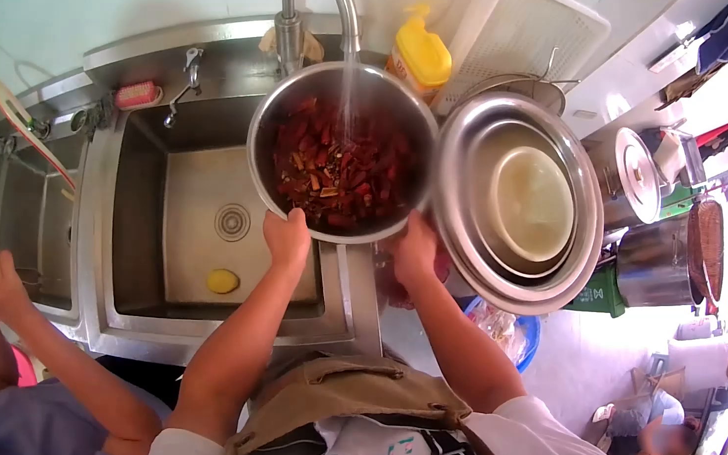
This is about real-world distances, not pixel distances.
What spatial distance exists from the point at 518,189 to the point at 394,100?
352mm

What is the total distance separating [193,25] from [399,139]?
0.502 metres

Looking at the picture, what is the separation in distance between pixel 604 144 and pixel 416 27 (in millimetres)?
1177

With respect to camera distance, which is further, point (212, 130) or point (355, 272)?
point (212, 130)

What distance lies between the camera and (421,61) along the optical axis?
494mm

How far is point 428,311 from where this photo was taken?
0.446m

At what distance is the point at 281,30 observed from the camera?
0.447 metres

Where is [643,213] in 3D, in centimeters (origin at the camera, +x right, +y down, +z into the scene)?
(127.3, -2.1, 94.6)

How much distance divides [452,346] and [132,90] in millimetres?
845

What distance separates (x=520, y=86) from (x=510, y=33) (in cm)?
15.2

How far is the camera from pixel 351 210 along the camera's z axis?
0.566m

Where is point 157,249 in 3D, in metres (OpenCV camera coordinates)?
(-0.600, 0.080, 0.739)

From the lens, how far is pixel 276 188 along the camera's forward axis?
20.70 inches

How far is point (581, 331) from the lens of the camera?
163.7 cm

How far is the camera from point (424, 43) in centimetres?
47.2

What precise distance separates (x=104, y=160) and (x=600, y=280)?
2.122 meters

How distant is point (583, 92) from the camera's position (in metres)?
1.188

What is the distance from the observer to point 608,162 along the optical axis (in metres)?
1.003

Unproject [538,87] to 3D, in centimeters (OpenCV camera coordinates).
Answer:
(44.2, -34.3, 61.3)
